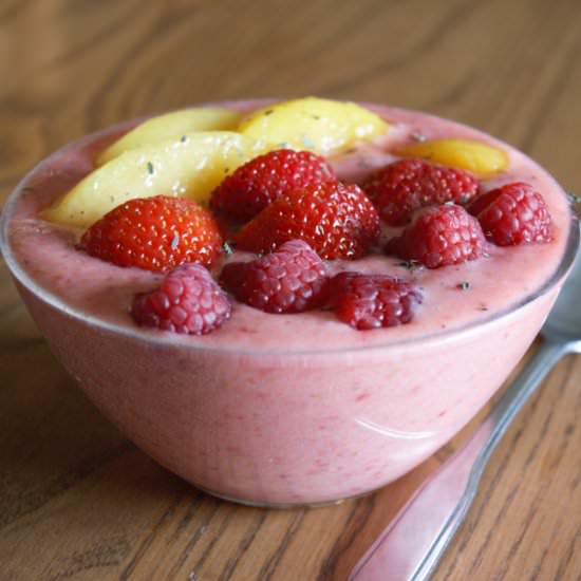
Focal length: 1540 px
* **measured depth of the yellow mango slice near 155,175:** 33.8 cm
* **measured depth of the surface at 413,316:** 29.5 cm
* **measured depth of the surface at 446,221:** 31.1 cm
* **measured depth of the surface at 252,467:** 31.5 cm
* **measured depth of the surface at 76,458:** 34.7 cm
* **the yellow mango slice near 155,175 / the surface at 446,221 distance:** 6.8 cm
